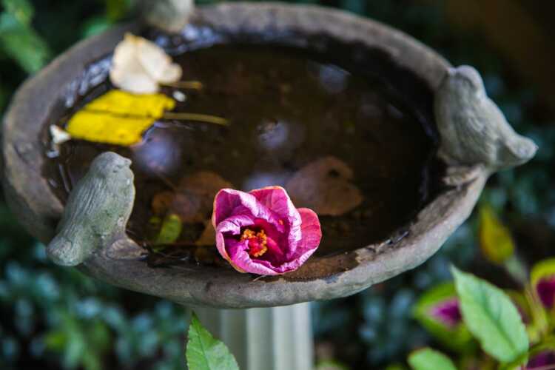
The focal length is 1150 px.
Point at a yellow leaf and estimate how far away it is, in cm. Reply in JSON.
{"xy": [118, 118], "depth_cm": 81.8}
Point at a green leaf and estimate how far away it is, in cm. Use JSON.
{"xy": [490, 317], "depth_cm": 77.6}
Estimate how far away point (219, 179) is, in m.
0.77
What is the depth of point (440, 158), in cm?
77.4
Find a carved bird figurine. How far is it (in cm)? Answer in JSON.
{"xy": [476, 126], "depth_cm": 74.2}
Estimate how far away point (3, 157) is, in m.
0.76
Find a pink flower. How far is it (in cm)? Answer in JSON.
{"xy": [264, 231], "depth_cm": 68.4}
